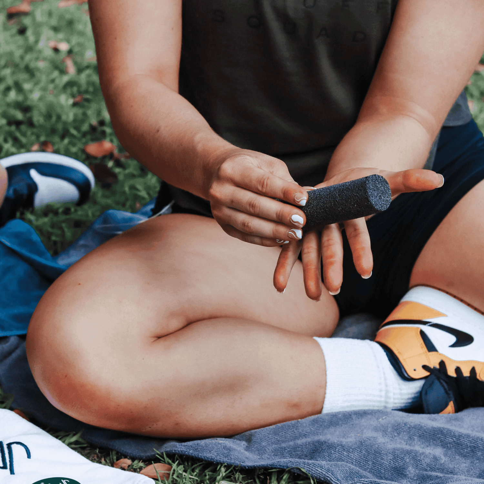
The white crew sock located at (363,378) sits 101cm from the camera.
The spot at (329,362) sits 101cm from the camera.
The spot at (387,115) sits 105cm from the camera.
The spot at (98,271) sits 101cm from the camera.
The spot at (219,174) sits 84cm from the camera.
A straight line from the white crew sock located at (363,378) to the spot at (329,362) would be 5cm long.
